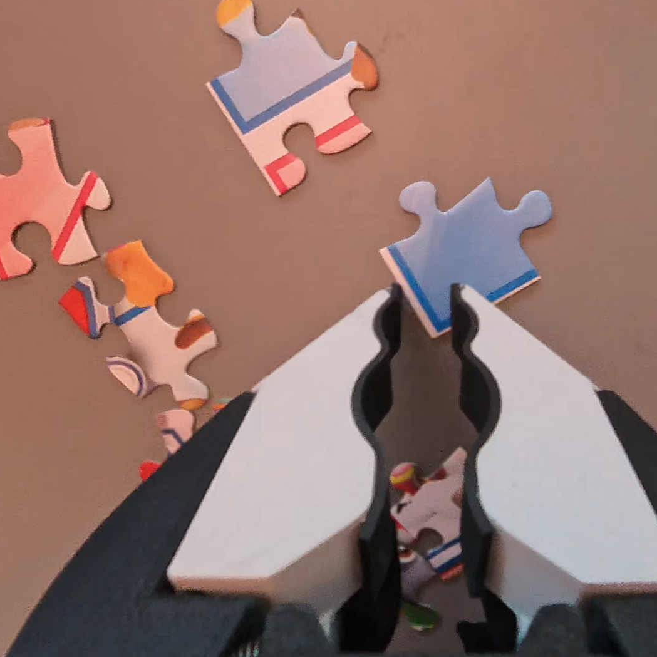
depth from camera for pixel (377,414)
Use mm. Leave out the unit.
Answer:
106
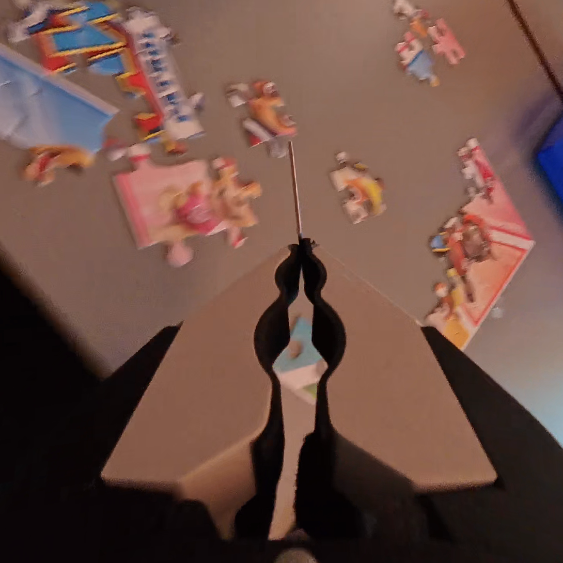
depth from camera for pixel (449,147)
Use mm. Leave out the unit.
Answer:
356
